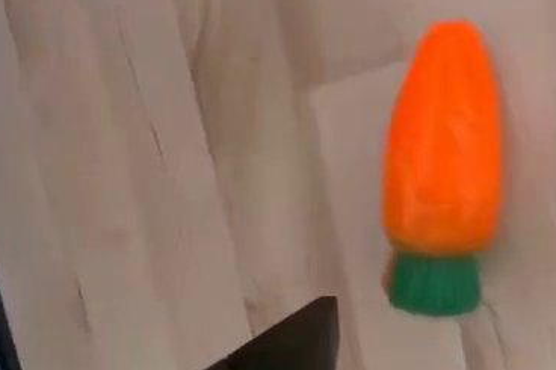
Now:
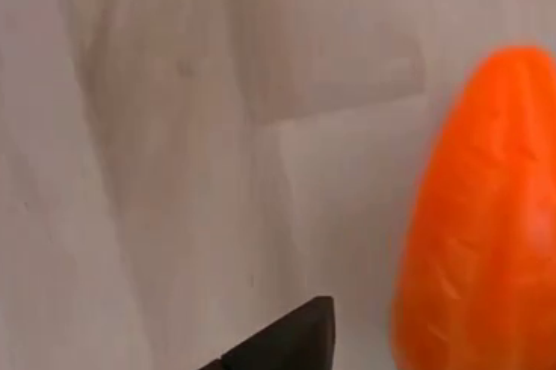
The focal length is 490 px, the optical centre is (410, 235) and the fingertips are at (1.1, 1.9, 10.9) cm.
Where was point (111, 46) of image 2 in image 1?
[208, 46]
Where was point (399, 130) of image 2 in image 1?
[390, 87]
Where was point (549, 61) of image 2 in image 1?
[472, 31]
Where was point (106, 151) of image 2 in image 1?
[208, 121]
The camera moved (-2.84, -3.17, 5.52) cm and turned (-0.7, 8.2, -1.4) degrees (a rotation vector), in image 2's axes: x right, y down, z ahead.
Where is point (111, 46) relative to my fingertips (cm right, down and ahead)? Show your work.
Same point in image 1: (208, 46)
Lens distortion: small
With the camera's turn undone = (208, 46) rotated by (0.7, -8.2, 1.4) degrees = (124, 19)
Shift in y = 19 - 46 = -27 px
Pixels from centre = 19 - 235 = -216 px
Depth = (focal length * move down - pixels from centre * move ahead) / shift = (490 * (-3.17) - (-216) * 5.52) / (-27) = (-1553.3 - (-1192.32)) / (-27) = -360.98 / (-27) = 13.4 cm
Right of the camera = (x - centre x) * depth / focal length = (111 - 410) * 13.4 / 490 = -8.2 cm
Down from the camera = (y - centre y) * depth / focal length = (46 - 235) * 13.4 / 490 = -5.2 cm
From the fingertips = (right, down, depth) - fingertips = (-8.2, -5.2, 13.4) - (1.1, 1.9, 10.9) = (-9.3, -7.1, 2.5) cm
Between the fingers? no
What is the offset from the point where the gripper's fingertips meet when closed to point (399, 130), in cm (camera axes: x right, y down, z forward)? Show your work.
Same point in image 1: (390, 87)
Lens distortion: small
With the camera's turn undone = (390, 87) rotated by (0.7, -8.2, 1.4) degrees = (322, 77)
Shift in x = 322 - 399 = -77 px
Pixels from centre = 322 - 410 = -88 px
Depth = (focal length * move right - pixels from centre * move ahead) / shift = (490 * (-2.84) - (-88) * 5.52) / (-77) = (-1391.6 - (-485.76)) / (-77) = -905.84 / (-77) = 11.8 cm
Right of the camera = (x - centre x) * depth / focal length = (399 - 410) * 11.8 / 490 = -0.3 cm
Down from the camera = (y - centre y) * depth / focal length = (130 - 235) * 11.8 / 490 = -2.5 cm
From the fingertips = (right, down, depth) - fingertips = (-0.3, -2.5, 11.8) - (1.1, 1.9, 10.9) = (-1.4, -4.4, 0.9) cm
Between the fingers? no
